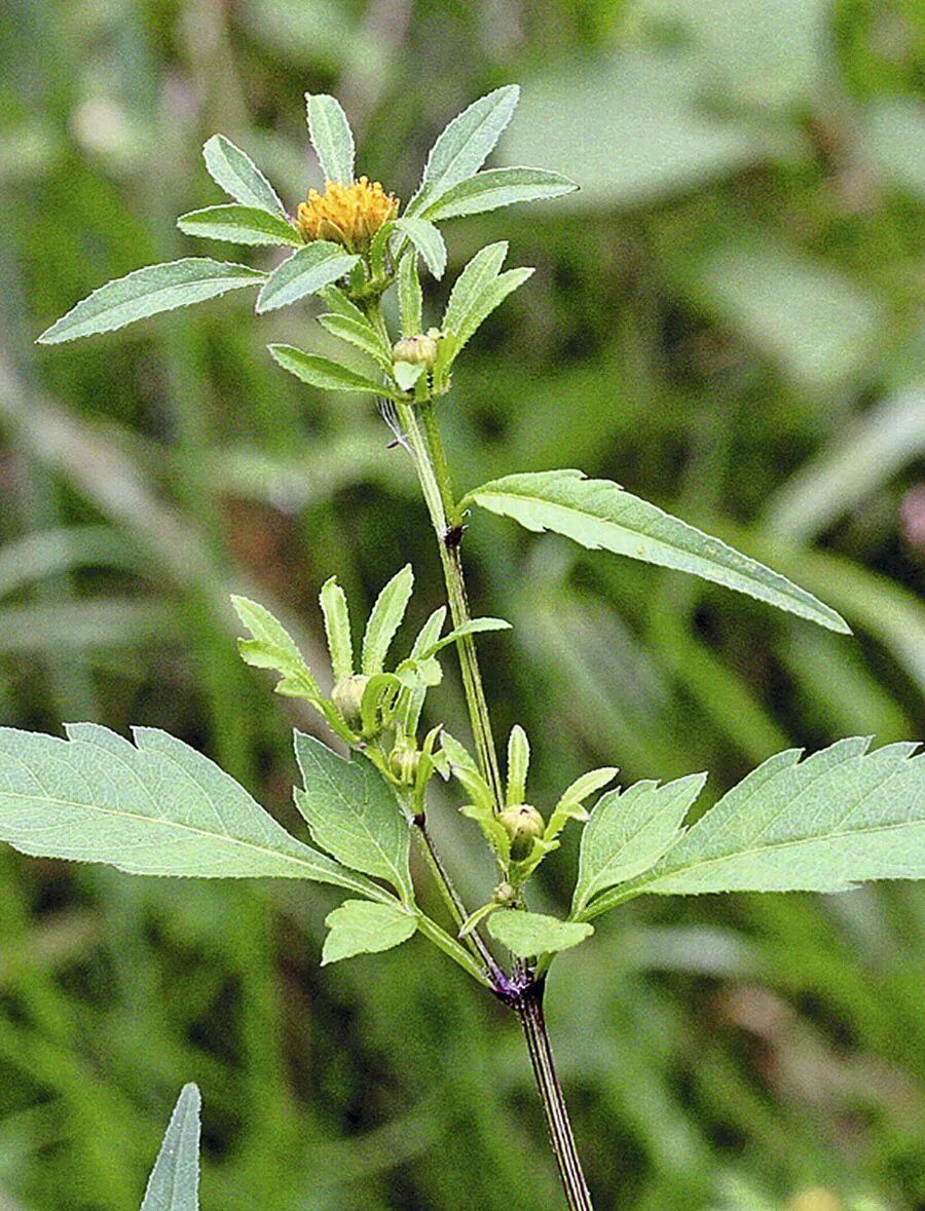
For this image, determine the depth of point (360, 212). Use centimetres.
I'd say 29.1 centimetres.
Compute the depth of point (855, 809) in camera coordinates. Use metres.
Approximately 0.290 metres.
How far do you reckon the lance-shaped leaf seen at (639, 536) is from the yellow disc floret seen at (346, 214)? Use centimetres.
~5.4 centimetres
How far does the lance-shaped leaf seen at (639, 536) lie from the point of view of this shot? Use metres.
Its depth is about 0.289 metres.
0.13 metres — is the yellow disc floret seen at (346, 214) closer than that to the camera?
Nope.
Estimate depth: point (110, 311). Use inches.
The depth is 11.3 inches.
